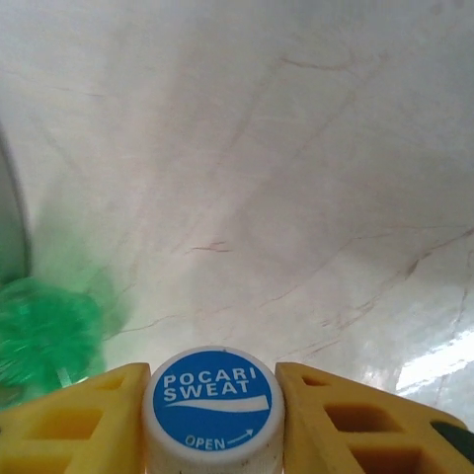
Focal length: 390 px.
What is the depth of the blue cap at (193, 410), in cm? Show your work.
Real size ≈ 2.7 cm
Opposite edges: (143, 410), (283, 410)
Apparent size = 283 - 143 = 140 px
Depth = focal length · real size / apparent size = 390 · 2.7 / 140 = 7.5 cm
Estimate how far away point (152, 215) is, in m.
0.156
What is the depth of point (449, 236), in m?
0.098
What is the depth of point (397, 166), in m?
0.100
